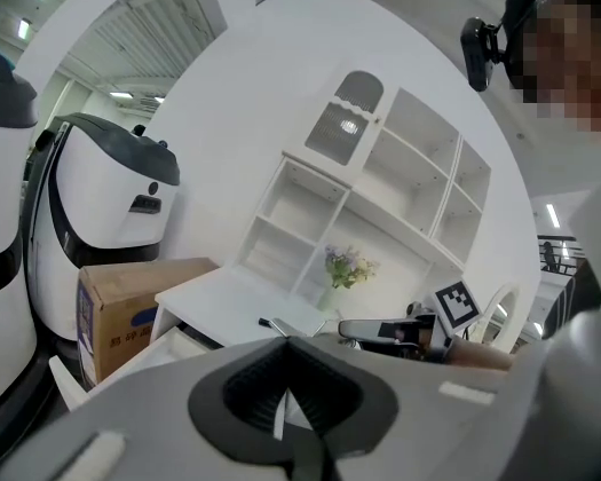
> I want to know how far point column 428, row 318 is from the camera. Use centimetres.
approx. 17.6 cm
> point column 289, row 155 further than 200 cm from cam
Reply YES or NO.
NO
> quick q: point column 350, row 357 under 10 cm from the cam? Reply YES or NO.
YES
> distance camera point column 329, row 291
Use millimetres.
approx. 755 mm
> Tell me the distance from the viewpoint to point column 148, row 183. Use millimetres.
approx. 492 mm
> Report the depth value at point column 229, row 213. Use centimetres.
approx. 89.1 cm
